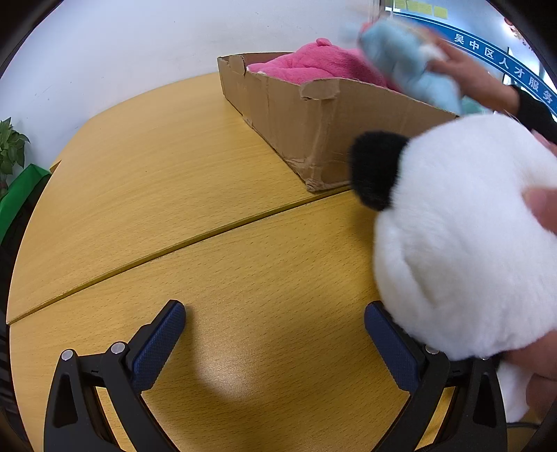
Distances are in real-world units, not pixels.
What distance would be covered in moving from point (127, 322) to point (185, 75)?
33.26 inches

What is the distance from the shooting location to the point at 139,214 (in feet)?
0.520

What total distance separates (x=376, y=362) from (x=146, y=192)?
22.8 cm

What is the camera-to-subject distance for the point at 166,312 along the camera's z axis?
0.297 feet

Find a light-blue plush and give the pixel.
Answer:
[411, 66]

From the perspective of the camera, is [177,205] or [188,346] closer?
[188,346]

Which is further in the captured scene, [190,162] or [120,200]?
[190,162]

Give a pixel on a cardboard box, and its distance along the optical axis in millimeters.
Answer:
[313,115], 117 millimeters

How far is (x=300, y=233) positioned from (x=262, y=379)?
0.315ft

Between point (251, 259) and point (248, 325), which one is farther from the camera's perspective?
point (251, 259)

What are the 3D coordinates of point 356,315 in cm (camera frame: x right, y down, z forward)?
(4.7, 4.4, 11.2)

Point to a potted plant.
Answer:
(10, 150)

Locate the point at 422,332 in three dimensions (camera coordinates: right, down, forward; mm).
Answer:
(58, 37, 65)

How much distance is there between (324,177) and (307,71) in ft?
0.764

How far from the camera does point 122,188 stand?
18.2 cm

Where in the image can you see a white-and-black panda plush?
(460, 236)

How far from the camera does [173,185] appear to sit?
179 mm

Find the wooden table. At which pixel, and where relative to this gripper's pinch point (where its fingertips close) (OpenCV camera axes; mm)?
(174, 174), offset (-101, -100, 60)

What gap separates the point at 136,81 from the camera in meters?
0.486

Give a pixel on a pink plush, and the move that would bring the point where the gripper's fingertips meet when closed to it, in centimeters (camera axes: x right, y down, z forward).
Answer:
(313, 64), offset (6.2, -32.1, 12.8)

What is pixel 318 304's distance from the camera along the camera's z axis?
11.7 centimetres

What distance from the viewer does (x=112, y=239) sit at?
0.468ft

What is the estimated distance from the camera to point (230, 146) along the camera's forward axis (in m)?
0.217
